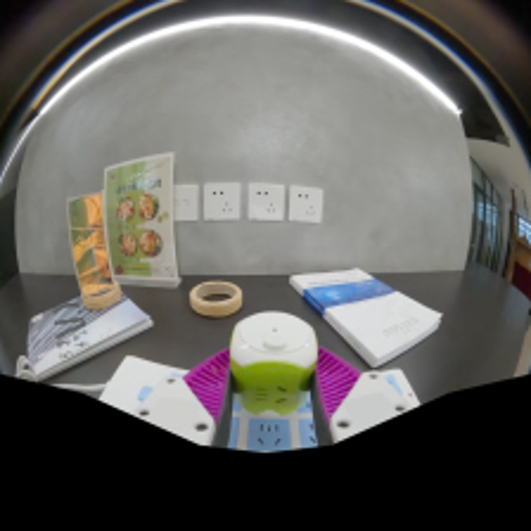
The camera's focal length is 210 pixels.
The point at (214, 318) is 0.0 centimetres above the table.
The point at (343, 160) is 32.1 centimetres above the table.
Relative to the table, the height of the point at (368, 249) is 7.3 centimetres.
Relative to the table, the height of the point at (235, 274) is 0.0 centimetres.
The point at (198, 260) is 4.3 centimetres above the table.
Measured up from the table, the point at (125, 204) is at 20.3 centimetres.
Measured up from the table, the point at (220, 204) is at 18.5 centimetres.
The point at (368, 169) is 31.2 centimetres above the table.
